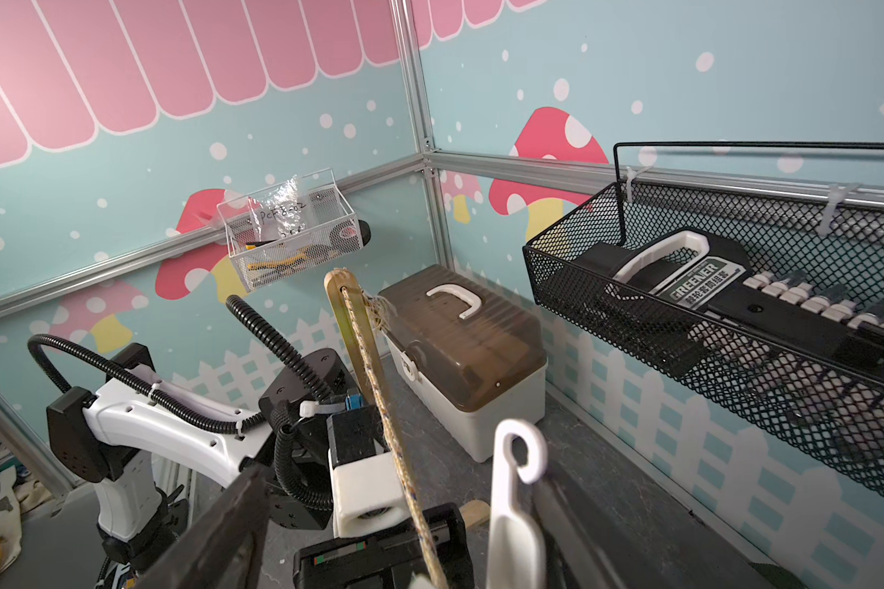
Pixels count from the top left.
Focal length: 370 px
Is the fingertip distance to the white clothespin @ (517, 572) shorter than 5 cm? Yep.
